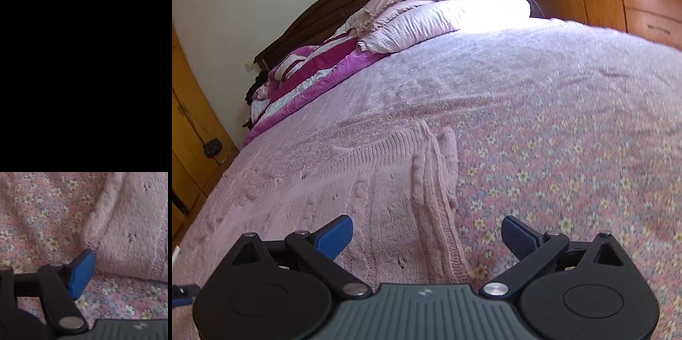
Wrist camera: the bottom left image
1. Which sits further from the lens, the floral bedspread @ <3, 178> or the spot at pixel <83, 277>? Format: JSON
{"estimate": "floral bedspread @ <3, 178>"}
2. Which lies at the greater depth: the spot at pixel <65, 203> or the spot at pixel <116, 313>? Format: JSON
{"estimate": "spot at pixel <65, 203>"}
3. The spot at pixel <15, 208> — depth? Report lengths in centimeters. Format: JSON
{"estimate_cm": 22}
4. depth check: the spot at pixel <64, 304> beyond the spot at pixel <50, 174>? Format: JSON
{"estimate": false}
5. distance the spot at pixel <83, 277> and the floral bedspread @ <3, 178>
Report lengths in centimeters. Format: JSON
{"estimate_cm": 17}
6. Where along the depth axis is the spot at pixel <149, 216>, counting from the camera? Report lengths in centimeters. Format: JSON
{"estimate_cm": 19}
